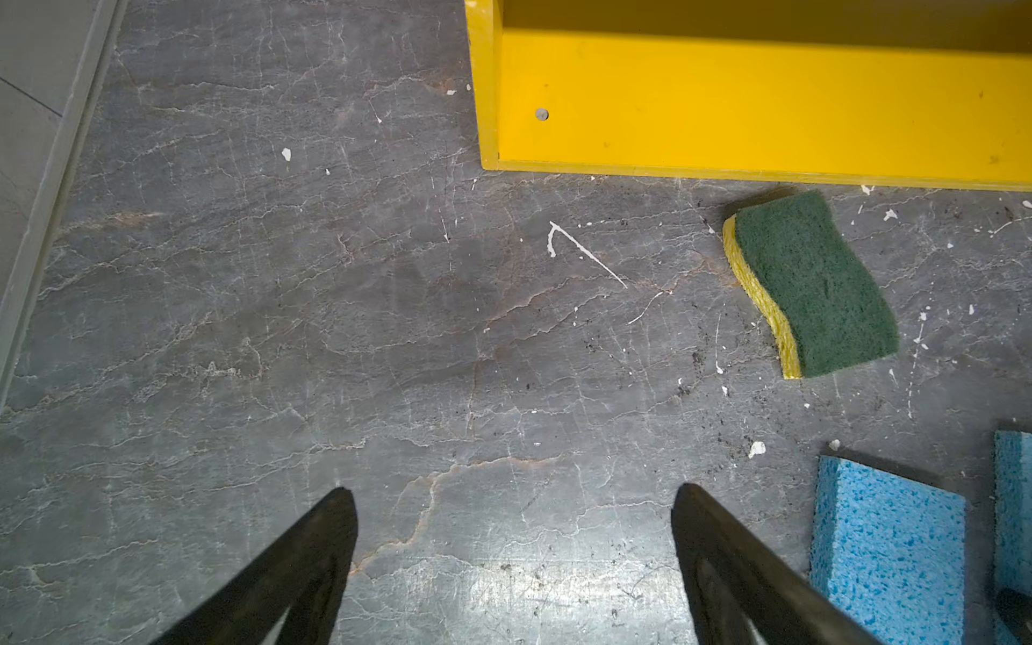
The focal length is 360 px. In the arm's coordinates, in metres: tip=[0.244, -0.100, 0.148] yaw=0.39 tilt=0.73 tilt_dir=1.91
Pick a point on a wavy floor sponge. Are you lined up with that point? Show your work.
Wavy floor sponge: at (808, 283)
Where the gripper would land, going straight down: (505, 453)
Offset right in the image ≈ 0.195 m
Offset up in the image ≈ 0.098 m
Image right, in the arm's axes = (cos(yaw), sin(yaw)) = (cos(0.39), sin(0.39)) = (0.925, 0.380)
Image up, in the arm's axes = (-sin(yaw), cos(yaw)) = (-0.380, 0.925)
Move = offset right · image right + offset up · image up = 0.195 · (0.925, 0.380) + 0.098 · (-0.380, 0.925) = (0.143, 0.165) m
Goal = tip + move = (0.244, -0.100) + (0.143, 0.165) = (0.387, 0.065) m
Distance to move = √(0.143² + 0.165²) = 0.218 m
Lined up (within 0.02 m)? 0.218 ≥ 0.02, so no
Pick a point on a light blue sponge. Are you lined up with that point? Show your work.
Light blue sponge: at (887, 560)
Where the gripper would land, going straight down: (505, 453)
Offset right in the image ≈ 0.221 m
Offset up in the image ≈ -0.055 m
Image right, in the arm's axes = (cos(yaw), sin(yaw)) = (cos(0.39), sin(0.39)) = (0.925, 0.380)
Image up, in the arm's axes = (-sin(yaw), cos(yaw)) = (-0.380, 0.925)
Move = offset right · image right + offset up · image up = 0.221 · (0.925, 0.380) + (-0.055) · (-0.380, 0.925) = (0.225, 0.033) m
Goal = tip + move = (0.244, -0.100) + (0.225, 0.033) = (0.469, -0.067) m
Distance to move = √(0.225² + 0.033²) = 0.227 m
Lined up (within 0.02 m)? 0.227 ≥ 0.02, so no
